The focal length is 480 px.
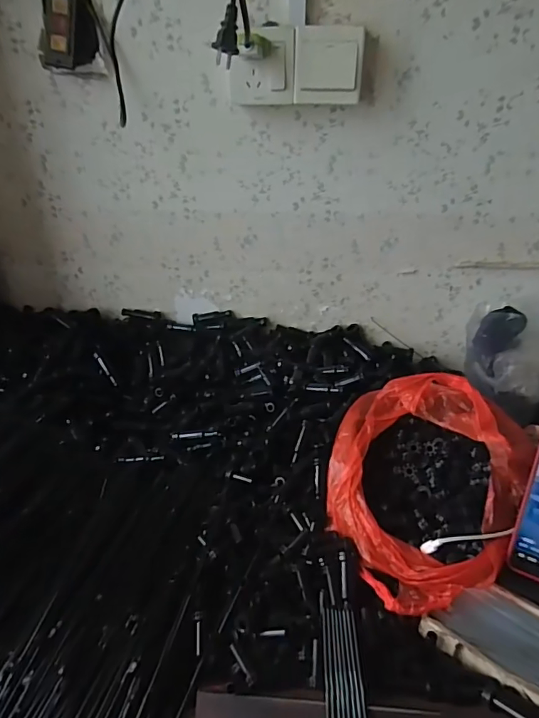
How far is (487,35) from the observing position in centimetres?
60.0

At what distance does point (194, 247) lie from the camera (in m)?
0.789

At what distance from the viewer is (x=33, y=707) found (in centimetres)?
39.7

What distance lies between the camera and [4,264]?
0.838 metres

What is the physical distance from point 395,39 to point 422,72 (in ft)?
0.182

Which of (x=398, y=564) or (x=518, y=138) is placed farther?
(x=518, y=138)

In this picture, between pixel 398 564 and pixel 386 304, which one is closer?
pixel 398 564

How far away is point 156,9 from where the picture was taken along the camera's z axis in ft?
2.067

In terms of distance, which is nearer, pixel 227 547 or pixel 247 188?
pixel 227 547

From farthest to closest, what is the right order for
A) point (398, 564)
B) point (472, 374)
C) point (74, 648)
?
point (472, 374), point (398, 564), point (74, 648)

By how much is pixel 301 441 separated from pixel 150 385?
0.903ft

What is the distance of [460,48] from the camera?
24.07 inches

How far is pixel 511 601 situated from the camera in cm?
49.0

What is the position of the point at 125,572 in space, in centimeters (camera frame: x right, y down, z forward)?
(-15.1, 22.4, 49.7)

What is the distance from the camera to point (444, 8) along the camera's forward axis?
59.4 centimetres

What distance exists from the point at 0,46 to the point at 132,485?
0.637 metres

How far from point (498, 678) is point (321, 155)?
65.9 centimetres

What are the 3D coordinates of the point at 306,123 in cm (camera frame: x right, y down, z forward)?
(5.2, -33.4, 67.5)

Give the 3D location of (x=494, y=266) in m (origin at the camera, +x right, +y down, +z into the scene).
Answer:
(0.354, -0.145, 0.749)

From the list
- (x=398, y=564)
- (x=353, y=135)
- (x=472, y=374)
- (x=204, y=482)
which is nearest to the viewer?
(x=398, y=564)

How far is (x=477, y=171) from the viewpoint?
0.686 metres

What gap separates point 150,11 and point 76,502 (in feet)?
2.089

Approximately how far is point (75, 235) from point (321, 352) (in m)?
0.459
